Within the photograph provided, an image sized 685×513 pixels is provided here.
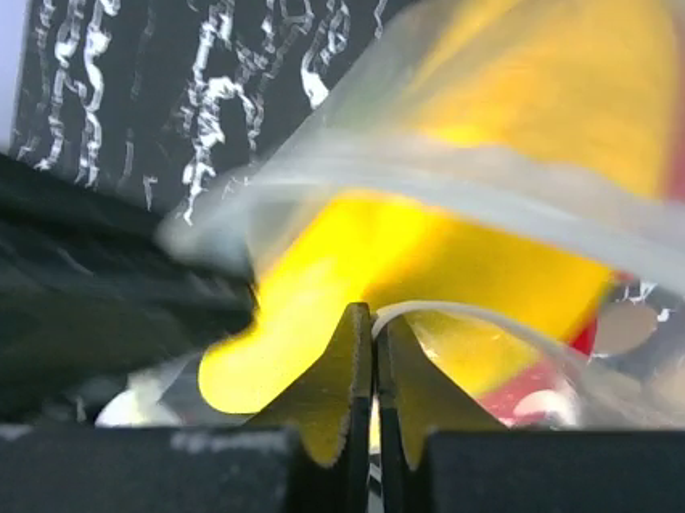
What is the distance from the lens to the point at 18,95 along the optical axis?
0.570 m

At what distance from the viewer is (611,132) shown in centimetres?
16.5

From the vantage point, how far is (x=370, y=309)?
152mm

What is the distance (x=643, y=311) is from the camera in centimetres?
28.7

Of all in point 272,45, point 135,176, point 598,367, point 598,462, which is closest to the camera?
point 598,462

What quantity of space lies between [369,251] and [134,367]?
0.067m

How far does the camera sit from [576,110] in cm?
16.4

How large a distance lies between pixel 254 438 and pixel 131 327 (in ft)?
0.205

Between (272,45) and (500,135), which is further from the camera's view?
(272,45)

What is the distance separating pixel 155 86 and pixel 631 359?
1.200ft

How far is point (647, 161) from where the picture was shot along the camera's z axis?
16.6 cm

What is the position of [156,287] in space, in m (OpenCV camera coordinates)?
(-0.026, 0.004, 0.090)

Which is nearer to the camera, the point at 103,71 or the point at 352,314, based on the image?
the point at 352,314

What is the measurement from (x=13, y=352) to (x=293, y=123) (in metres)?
0.320

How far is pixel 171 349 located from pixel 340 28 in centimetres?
30.2

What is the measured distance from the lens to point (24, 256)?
0.079m

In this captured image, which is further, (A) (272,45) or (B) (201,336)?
(A) (272,45)

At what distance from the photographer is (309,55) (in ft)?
1.241

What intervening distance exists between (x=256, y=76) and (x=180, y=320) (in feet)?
1.100

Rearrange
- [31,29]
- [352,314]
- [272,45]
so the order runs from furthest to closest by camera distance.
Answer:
[31,29], [272,45], [352,314]

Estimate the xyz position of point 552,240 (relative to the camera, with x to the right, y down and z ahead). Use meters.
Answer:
(0.053, -0.004, 0.157)

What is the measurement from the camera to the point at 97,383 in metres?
0.102

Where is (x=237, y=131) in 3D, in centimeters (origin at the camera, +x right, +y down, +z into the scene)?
(-7.0, -8.4, 42.2)
